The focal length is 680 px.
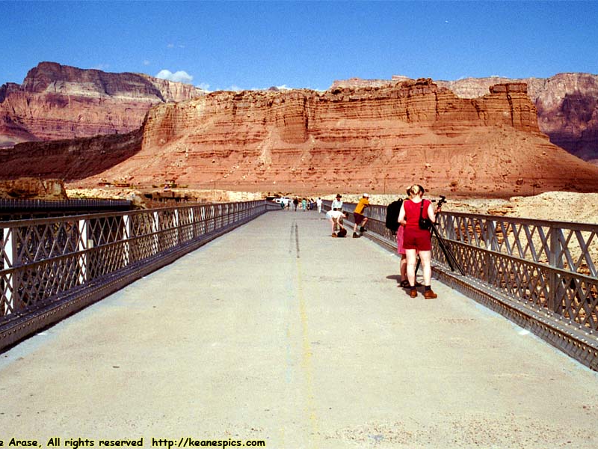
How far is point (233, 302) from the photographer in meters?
10.4

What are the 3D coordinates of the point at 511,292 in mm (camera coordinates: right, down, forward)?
(3006, 967, 9663)

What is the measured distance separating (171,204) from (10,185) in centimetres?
1710

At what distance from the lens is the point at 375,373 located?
621 centimetres

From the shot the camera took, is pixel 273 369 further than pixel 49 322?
No

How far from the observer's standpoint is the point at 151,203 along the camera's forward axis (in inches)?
3131

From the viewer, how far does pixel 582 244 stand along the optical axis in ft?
24.5

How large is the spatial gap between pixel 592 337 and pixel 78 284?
23.9 feet

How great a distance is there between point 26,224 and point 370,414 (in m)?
5.46

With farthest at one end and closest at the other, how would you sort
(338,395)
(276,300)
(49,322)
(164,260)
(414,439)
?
1. (164,260)
2. (276,300)
3. (49,322)
4. (338,395)
5. (414,439)

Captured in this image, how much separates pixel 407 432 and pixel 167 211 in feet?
47.4

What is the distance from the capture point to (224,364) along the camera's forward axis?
257 inches

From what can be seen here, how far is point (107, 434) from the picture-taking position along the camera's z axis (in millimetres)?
4583

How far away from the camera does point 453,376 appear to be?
20.2 feet

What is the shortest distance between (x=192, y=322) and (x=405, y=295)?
400 centimetres

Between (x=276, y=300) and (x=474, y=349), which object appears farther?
(x=276, y=300)

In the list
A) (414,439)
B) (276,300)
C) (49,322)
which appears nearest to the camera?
(414,439)

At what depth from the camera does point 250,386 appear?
18.9 ft

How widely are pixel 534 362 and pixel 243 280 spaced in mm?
7202

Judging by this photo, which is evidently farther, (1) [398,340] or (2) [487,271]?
(2) [487,271]

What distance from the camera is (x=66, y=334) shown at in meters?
8.00

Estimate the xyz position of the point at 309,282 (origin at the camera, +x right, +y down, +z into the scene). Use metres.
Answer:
(0.20, 1.09, 12.85)

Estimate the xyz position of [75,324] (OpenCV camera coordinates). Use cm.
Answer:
(-284, 127, 867)
